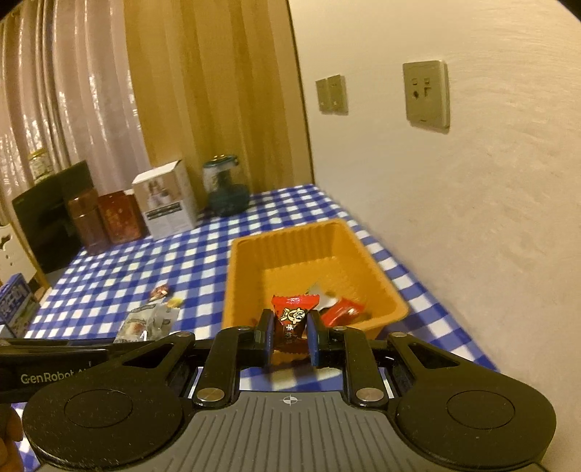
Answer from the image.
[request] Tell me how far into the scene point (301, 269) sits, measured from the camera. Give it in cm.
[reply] 49.6 cm.
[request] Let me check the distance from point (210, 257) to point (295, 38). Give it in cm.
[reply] 69.8 cm.
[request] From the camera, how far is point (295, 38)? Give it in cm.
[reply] 64.6 cm.
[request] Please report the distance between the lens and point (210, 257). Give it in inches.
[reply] 23.2 in.
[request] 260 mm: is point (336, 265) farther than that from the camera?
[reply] Yes.
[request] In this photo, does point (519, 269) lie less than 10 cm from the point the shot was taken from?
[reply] No.
